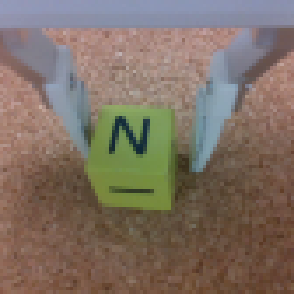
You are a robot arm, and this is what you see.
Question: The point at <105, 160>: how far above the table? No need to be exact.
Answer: It's 3 cm up.

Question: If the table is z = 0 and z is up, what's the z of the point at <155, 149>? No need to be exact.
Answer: It's 3 cm up.

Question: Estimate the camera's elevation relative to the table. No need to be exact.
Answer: It's 16 cm up.

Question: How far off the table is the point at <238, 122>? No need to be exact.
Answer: Its height is 0 cm.

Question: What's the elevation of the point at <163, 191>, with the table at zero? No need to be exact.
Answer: Its height is 2 cm.

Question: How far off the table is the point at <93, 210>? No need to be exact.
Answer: It's 0 cm up.

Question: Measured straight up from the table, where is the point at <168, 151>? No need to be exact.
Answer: Its height is 3 cm.

